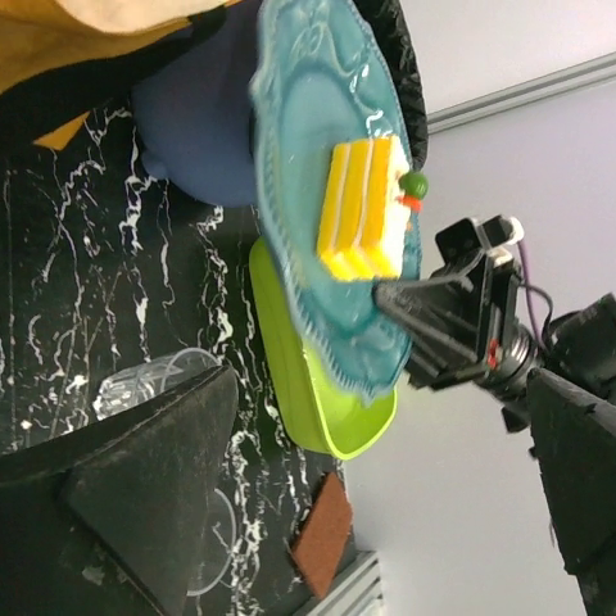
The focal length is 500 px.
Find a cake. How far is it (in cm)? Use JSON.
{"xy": [375, 191], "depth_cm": 23.7}
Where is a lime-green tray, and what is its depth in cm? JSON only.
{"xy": [321, 422], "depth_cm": 64.4}
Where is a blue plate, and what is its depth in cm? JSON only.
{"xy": [324, 93], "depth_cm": 25.5}
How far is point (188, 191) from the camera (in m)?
0.57
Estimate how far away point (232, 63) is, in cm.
45.3
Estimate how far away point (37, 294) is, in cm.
41.2
